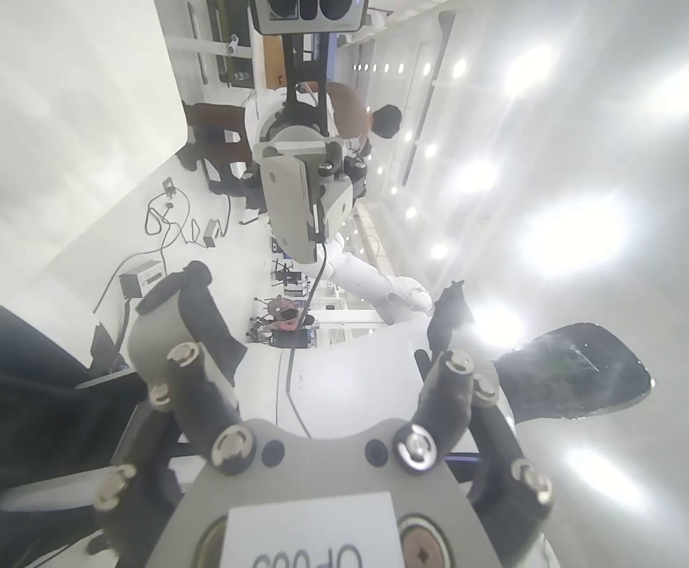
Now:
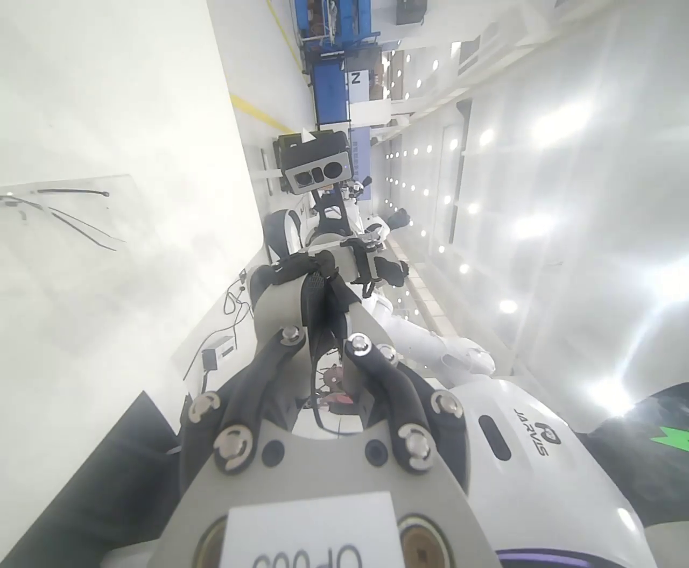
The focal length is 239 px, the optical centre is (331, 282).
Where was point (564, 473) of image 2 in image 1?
hidden
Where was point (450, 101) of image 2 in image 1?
[433, 9]
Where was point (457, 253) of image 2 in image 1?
[408, 196]
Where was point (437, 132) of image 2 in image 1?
[413, 47]
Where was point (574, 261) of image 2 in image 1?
[500, 216]
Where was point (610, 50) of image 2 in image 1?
out of view
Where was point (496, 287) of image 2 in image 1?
[433, 234]
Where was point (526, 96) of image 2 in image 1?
[509, 25]
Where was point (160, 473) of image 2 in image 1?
[68, 409]
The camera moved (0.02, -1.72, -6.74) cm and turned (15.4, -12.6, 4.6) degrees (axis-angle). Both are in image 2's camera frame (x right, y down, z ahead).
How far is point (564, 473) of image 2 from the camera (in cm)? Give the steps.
In image 1: hidden, so can't triangulate
Estimated depth ≈ 33.7 cm
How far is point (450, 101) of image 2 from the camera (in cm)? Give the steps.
In image 1: (433, 9)
Lens distortion: small
Corrected for the turn = (433, 9) rotated by (-15.4, 12.6, -4.6) degrees = (451, 99)
Parallax in y = 99 − 101 = -2 px, too small to triangulate
Estimated depth ≈ 579.2 cm
